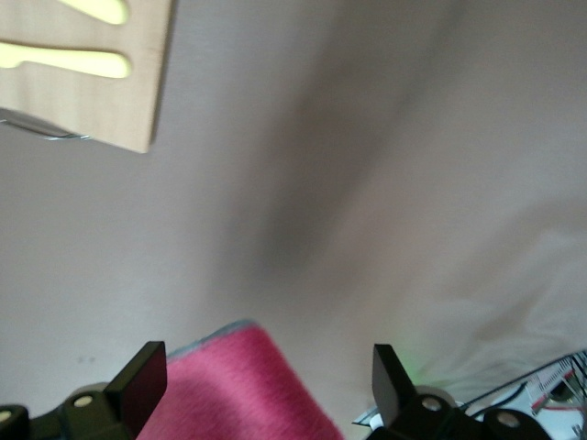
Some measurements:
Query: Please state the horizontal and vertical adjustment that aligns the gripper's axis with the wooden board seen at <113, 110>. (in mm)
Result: left by 174mm, up by 150mm
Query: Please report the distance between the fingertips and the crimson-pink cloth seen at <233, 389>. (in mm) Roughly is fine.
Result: roughly 36mm
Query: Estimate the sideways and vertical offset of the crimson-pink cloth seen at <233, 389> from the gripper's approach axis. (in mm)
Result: left by 21mm, down by 27mm
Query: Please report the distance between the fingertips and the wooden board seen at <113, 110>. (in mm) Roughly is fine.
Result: roughly 316mm
